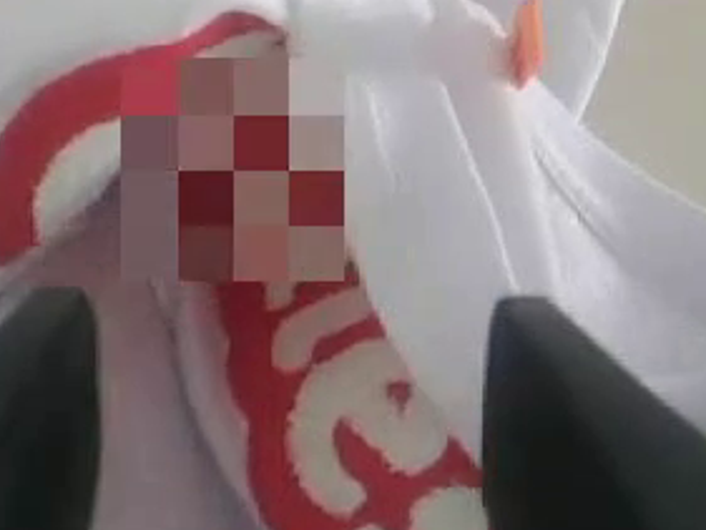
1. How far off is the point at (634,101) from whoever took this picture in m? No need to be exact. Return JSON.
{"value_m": 0.44}
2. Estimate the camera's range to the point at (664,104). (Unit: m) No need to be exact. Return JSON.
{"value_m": 0.44}
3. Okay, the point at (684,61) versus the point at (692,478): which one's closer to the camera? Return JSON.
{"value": "point at (692,478)"}
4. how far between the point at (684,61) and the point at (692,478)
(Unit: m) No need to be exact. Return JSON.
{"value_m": 0.38}
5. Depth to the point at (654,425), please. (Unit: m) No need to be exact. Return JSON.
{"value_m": 0.10}
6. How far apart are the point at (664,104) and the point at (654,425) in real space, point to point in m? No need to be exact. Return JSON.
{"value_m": 0.36}
